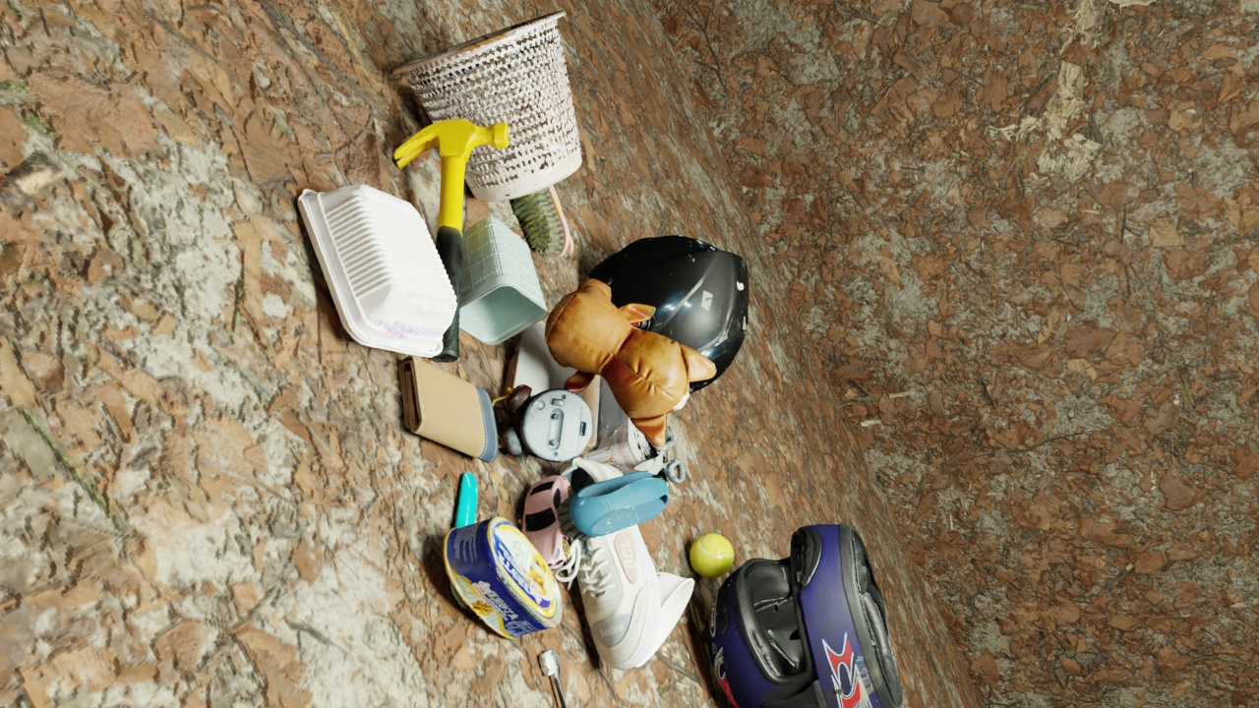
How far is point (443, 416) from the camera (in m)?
0.896
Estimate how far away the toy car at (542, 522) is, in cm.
96.4
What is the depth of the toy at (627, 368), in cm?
106.3
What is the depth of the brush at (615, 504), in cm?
96.2
